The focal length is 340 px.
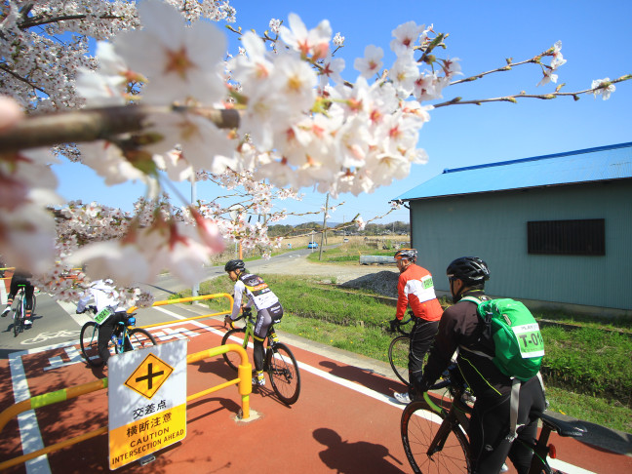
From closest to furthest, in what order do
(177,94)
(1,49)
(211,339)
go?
1. (177,94)
2. (1,49)
3. (211,339)

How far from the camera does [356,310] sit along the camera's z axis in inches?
359

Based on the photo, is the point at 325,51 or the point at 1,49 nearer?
the point at 325,51

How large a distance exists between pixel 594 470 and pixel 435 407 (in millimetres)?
1727

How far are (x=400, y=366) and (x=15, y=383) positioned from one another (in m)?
6.21

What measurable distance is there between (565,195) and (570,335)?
4.46m

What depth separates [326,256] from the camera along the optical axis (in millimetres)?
33860

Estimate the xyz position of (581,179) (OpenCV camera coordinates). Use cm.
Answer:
(718, -155, 893)

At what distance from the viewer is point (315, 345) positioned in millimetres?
6961

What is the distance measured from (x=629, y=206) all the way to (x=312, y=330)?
870cm

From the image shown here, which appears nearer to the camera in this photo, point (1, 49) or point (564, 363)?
point (1, 49)

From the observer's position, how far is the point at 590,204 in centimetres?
898

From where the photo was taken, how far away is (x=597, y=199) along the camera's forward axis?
889cm

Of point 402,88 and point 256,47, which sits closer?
point 256,47

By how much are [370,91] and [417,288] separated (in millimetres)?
4121

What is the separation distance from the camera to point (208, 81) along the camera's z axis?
0.73 metres

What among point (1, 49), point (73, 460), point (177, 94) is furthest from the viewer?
point (73, 460)

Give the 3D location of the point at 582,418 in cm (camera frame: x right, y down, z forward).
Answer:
(322, 219, 398)

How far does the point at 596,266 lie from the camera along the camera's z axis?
877cm

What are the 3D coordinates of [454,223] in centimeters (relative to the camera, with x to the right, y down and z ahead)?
(478, -46, 1146)

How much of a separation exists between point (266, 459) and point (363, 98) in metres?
3.76

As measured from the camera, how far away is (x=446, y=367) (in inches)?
110

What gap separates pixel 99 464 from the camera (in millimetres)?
3515
